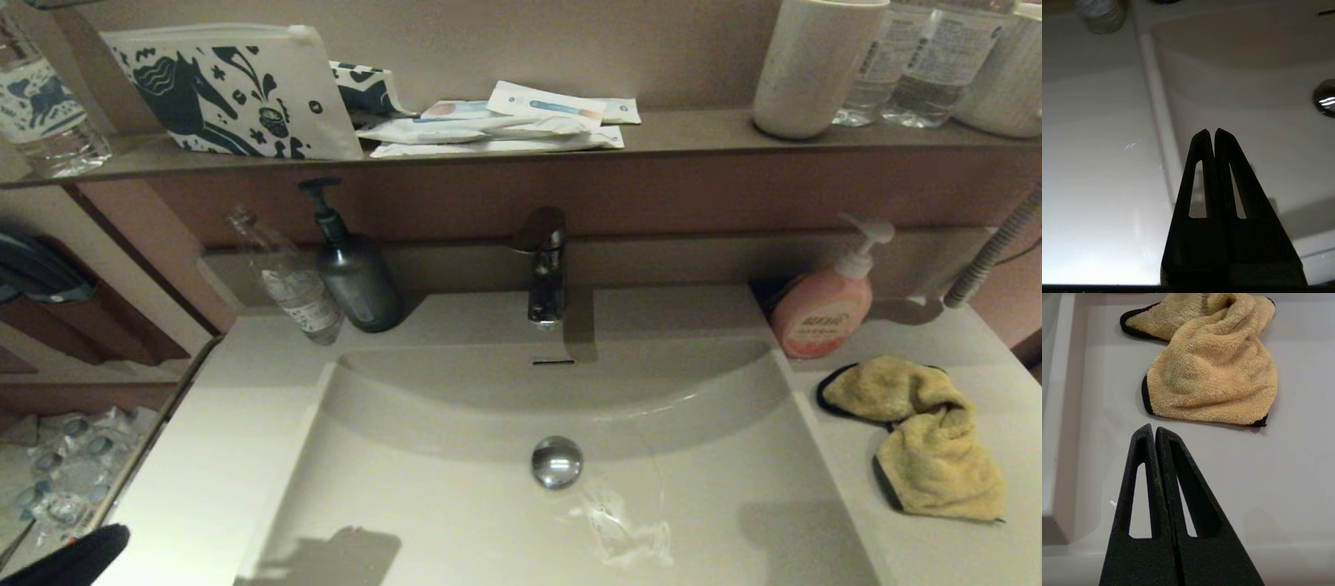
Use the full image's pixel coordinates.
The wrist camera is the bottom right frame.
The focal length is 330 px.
- larger camera distance the spot at pixel (1047, 555) or the spot at pixel (1213, 421): The spot at pixel (1213, 421).
- which farther the spot at pixel (1132, 338) vs the towel located at (1212, 368): The spot at pixel (1132, 338).
- the spot at pixel (1192, 358) depth value: 310 mm.
- the spot at pixel (1186, 394) z-depth: 311 mm.
- estimated 3D distance, the towel located at (1212, 368) to the spot at pixel (1132, 338): 119 mm.
- viewer distance to the spot at pixel (1315, 504): 291 mm.
- distance from camera to the spot at pixel (1316, 567): 265 mm.
